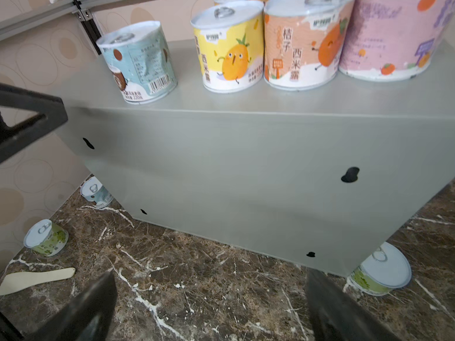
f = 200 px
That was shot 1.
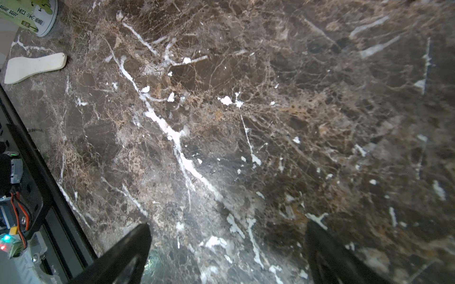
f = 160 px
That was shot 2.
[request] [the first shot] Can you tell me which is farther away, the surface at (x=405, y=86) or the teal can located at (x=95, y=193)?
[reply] the teal can located at (x=95, y=193)
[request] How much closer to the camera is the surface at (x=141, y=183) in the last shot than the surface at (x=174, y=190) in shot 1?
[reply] 18.1 cm
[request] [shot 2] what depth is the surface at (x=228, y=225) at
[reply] 13.2 cm
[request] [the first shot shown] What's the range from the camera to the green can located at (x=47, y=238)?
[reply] 47.4 cm
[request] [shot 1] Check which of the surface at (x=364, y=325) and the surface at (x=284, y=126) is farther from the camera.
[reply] the surface at (x=284, y=126)
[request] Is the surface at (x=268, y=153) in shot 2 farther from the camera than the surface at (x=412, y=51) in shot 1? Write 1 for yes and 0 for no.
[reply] 0
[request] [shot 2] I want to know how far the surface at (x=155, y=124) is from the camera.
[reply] 17.1 cm
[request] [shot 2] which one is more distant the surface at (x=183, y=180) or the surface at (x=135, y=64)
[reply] the surface at (x=135, y=64)
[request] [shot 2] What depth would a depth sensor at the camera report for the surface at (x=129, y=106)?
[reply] 18.9 cm
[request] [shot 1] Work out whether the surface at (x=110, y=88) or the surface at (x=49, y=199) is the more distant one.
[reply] the surface at (x=49, y=199)
